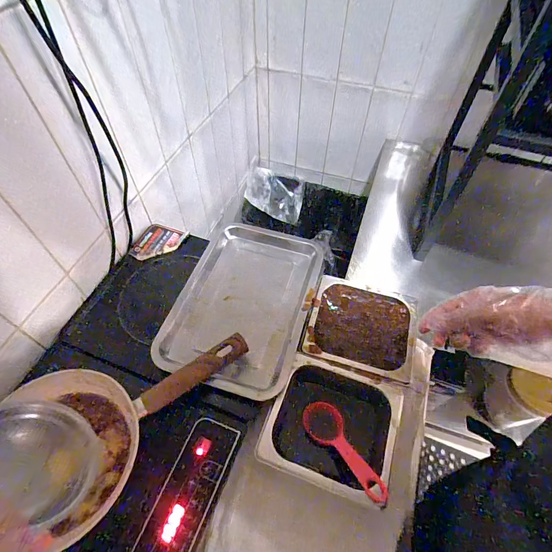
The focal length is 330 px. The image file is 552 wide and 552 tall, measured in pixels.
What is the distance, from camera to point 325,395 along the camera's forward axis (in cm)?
49.8

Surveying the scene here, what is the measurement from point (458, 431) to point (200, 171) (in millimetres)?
1157

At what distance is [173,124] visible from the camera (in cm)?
68.3

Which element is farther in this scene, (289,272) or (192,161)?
(192,161)

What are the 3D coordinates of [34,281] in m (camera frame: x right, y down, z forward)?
(-0.348, 0.008, 0.483)

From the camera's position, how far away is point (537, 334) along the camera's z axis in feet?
1.282

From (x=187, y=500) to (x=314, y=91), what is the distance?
100.1 centimetres

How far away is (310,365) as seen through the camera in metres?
0.514

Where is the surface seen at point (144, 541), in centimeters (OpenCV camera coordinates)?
(-15.5, 31.2, 39.1)

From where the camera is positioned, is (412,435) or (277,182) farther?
(277,182)

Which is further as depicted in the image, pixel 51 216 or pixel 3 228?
pixel 51 216

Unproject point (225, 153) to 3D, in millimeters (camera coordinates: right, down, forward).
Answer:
(-147, -354, 970)

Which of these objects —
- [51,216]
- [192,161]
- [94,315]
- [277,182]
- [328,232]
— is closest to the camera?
[51,216]

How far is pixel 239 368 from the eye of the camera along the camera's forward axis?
51.1 centimetres

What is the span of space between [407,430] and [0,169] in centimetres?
65.3

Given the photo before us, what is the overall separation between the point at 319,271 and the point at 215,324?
208mm

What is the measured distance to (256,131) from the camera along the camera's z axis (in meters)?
1.118

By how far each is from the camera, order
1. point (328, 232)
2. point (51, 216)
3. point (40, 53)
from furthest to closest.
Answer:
point (328, 232) → point (51, 216) → point (40, 53)

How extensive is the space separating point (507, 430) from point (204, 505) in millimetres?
1067

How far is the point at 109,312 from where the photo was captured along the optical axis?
0.579 m

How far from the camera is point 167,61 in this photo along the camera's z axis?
1.991 feet

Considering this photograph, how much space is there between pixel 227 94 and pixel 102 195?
1.568 feet

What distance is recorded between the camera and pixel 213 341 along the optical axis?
541 millimetres
